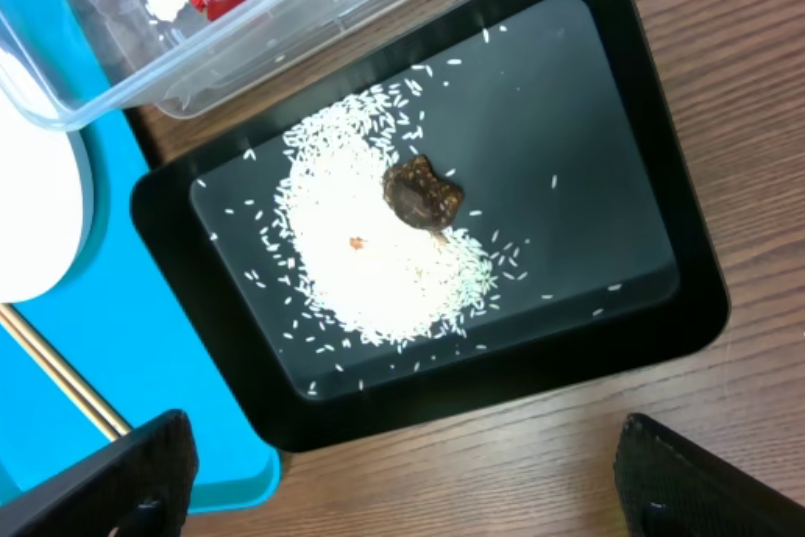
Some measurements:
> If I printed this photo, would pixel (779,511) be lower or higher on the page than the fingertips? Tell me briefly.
In the photo, pixel (779,511) appears lower than the fingertips.
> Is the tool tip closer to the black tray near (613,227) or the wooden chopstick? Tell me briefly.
The black tray is nearest.
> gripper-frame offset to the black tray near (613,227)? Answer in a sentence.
Go 10.9 cm to the right, 2.6 cm down and 17.5 cm forward.
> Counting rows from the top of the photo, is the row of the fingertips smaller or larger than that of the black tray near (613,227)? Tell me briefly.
The row number is larger for the fingertips.
